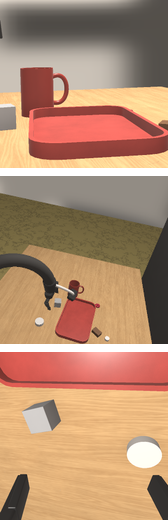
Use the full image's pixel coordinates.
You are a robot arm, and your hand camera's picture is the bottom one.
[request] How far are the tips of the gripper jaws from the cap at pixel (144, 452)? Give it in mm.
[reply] It measures 145 millimetres.
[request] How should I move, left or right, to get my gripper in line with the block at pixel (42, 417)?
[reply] That's left.
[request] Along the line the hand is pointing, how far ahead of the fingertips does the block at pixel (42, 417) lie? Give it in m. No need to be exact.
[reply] Estimated 0.13 metres.
